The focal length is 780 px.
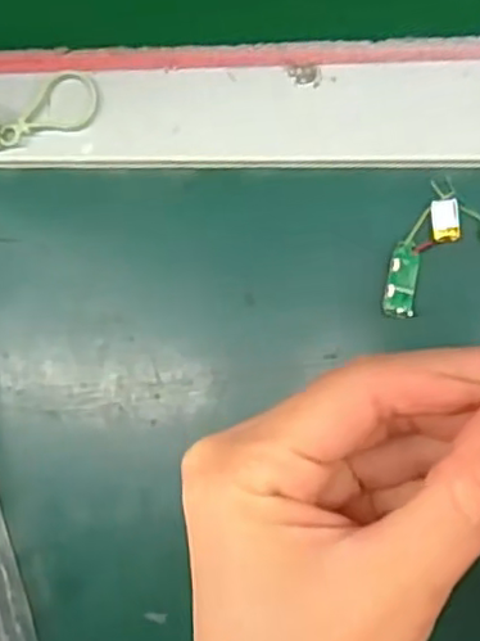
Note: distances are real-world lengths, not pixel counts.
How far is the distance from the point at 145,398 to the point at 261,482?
0.496 ft

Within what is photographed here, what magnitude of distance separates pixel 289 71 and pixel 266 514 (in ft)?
0.678

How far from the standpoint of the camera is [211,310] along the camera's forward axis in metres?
0.317

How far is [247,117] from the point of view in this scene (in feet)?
1.055

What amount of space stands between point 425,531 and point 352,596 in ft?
0.069

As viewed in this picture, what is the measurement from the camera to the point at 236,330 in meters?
0.315

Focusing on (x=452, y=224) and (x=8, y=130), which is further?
(x=8, y=130)

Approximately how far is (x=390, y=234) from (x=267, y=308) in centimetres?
5.5

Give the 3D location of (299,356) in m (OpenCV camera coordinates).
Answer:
(0.023, 0.014, 0.309)

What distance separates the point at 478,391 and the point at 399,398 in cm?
1.7

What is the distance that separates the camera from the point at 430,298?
0.299m

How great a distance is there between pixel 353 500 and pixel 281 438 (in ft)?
0.125

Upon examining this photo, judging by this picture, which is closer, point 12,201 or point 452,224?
point 452,224

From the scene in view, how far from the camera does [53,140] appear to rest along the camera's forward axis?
13.25 inches

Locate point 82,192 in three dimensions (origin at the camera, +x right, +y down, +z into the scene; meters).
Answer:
(-0.066, -0.053, 0.330)

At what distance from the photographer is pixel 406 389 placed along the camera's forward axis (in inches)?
6.88

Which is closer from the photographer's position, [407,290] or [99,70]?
[407,290]

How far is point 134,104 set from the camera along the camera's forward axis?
33.0 centimetres

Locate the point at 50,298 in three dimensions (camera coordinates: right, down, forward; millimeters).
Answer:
(-80, -9, 329)

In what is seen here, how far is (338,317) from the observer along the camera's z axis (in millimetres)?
306

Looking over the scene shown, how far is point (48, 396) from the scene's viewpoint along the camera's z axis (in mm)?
326
